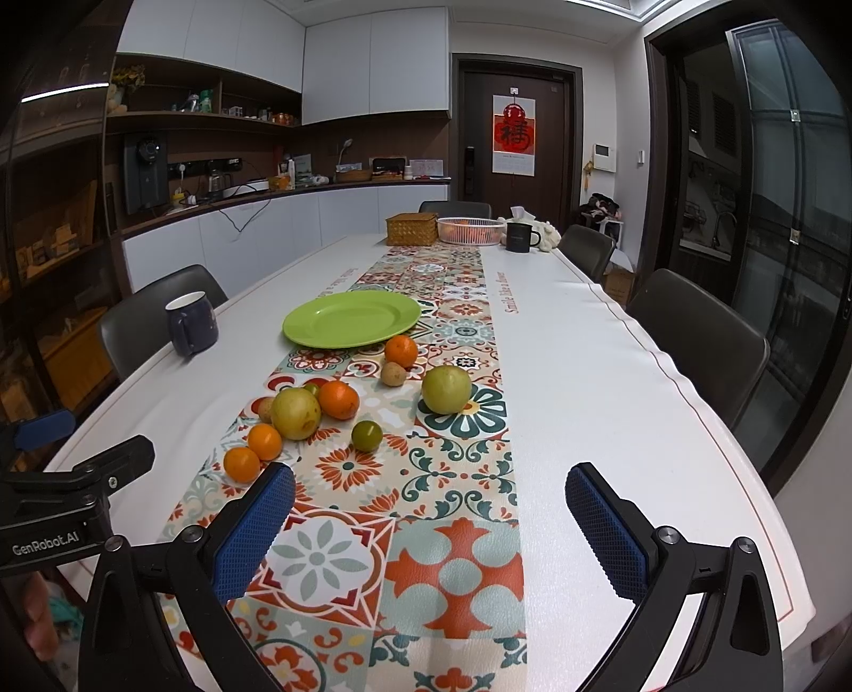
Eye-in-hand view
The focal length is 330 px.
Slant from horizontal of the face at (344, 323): 2 deg
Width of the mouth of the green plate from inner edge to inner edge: 19 cm
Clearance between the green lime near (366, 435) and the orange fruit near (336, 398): 3 cm
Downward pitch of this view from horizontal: 28 deg
